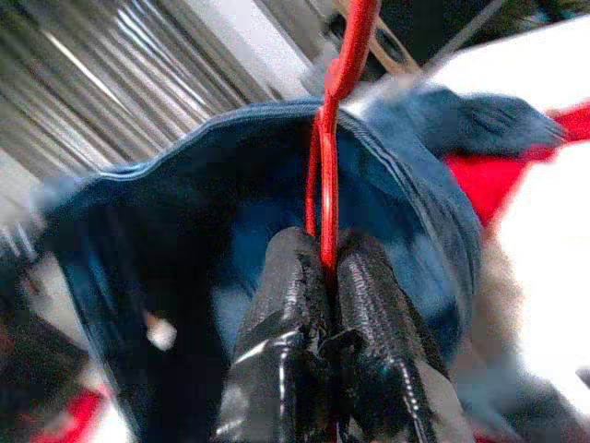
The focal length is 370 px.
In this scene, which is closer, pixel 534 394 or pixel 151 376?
pixel 534 394

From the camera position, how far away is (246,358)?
0.057 m

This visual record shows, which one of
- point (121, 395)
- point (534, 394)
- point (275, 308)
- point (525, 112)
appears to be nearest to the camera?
point (275, 308)

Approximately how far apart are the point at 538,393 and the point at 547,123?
22.1 centimetres

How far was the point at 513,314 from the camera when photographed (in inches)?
6.80

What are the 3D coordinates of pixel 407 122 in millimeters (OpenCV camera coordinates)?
(85, -73, 285)

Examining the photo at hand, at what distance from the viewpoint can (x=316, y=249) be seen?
0.079 m

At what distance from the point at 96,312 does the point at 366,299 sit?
20.3 cm

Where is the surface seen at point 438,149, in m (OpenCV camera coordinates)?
(0.107, -0.051, 0.280)

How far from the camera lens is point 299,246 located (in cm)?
7.7

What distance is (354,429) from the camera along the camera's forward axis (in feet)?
0.191

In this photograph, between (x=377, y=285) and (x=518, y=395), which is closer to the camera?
(x=377, y=285)

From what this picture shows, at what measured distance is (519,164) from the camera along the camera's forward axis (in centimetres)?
24.6

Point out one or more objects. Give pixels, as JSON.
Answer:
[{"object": "red hanger", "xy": [330, 157]}]

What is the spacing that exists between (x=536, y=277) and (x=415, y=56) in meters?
0.718

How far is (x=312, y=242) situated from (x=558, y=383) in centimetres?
13.2

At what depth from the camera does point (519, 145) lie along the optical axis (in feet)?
0.861

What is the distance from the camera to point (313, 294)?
0.215 ft
